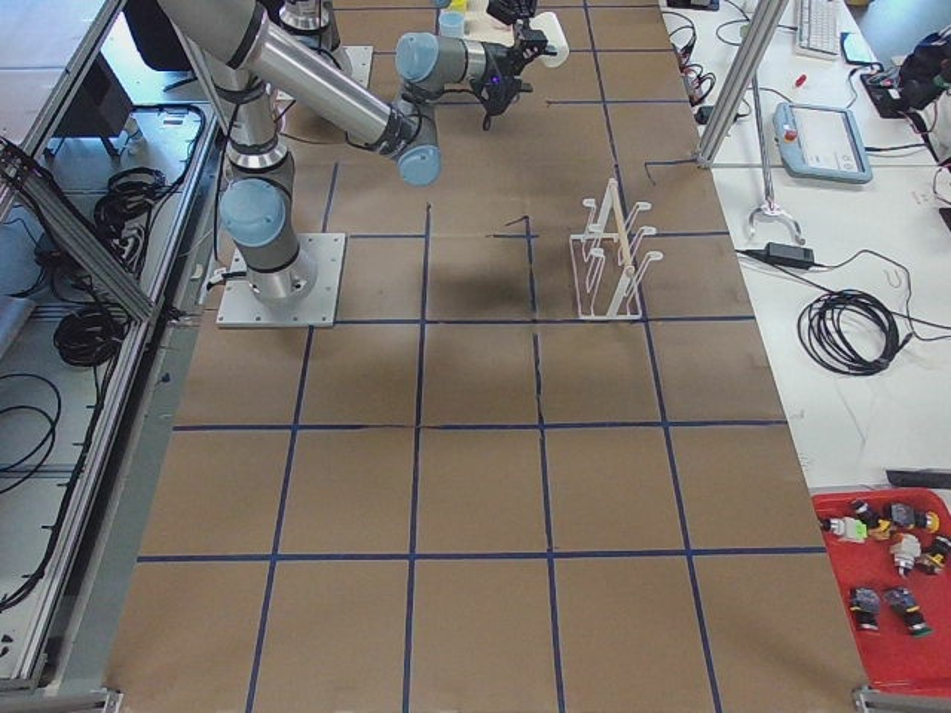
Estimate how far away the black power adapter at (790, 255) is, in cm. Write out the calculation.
Physical span ≈ 11.2 cm
Opposite edges: (766, 251), (813, 259)
Span in the image = sqrt((813 - 766)^2 + (259 - 251)^2) = 48 px
Focal length ≈ 550 px
Distance = focal length * physical span / span in the image = 550 * 11.2 / 48 = 128.3 cm
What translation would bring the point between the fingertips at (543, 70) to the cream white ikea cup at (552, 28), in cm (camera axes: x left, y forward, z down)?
-1.9, 0.9, -9.0
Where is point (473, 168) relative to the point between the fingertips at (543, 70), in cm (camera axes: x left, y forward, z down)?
14.3, 28.9, 10.5
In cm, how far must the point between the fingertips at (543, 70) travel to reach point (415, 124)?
35.5
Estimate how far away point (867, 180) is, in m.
1.460
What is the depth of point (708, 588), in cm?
91.3
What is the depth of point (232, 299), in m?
1.193
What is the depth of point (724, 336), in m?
1.152
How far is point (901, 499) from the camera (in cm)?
103.0
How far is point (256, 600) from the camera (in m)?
0.912
